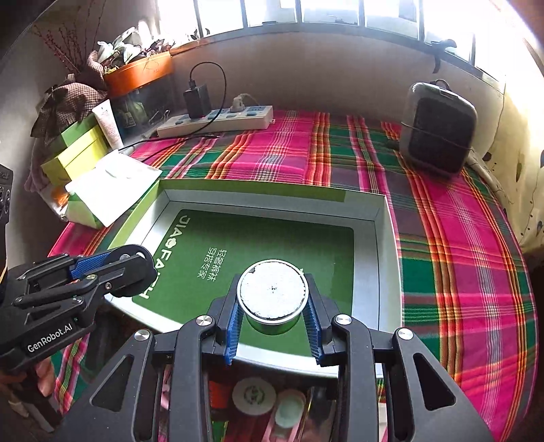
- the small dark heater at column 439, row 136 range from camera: 8in
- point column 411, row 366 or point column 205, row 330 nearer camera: Point column 411, row 366
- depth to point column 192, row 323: 3in
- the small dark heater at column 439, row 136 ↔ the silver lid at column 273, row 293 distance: 12in
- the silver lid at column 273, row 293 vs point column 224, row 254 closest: The silver lid at column 273, row 293
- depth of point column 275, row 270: 4in
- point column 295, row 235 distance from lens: 8in
